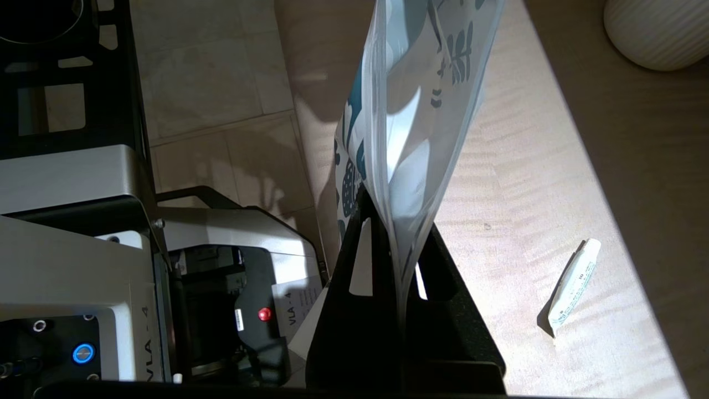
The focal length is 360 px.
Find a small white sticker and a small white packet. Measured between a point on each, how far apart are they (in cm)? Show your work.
Small white sticker: at (237, 312), depth: about 71.1 cm
Small white packet: at (577, 275), depth: about 24.0 cm
Gap across the image: about 42.6 cm
Depth gap = 71.1 - 24.0 = 47.1 cm
Distance = sqrt(gap across the image^2 + depth gap^2) = sqrt(42.6^2 + 47.1^2) = 63.5 cm
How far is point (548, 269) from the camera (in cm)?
24.6
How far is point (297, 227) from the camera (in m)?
1.03
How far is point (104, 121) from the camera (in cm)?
34.6
